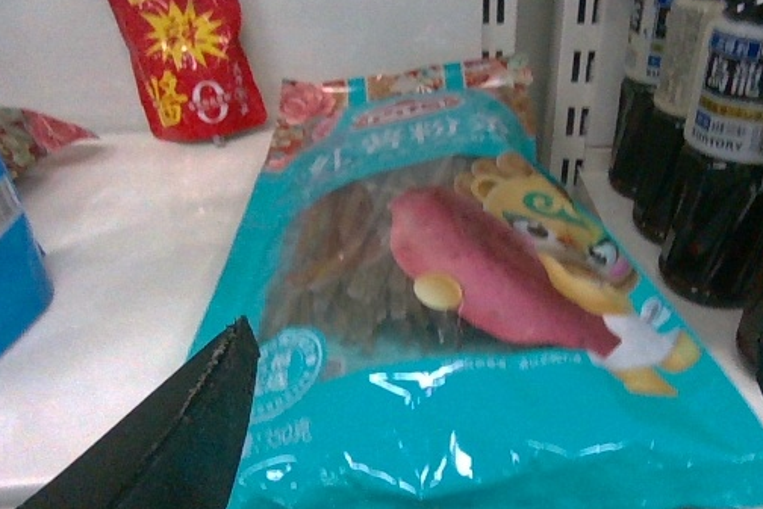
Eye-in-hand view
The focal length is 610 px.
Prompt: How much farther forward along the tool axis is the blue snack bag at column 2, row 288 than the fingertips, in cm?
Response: Looks like 15.6 cm.

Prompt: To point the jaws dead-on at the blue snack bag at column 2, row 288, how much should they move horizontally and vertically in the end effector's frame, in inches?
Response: You'd move 8.8 in to the left and 4.2 in down.

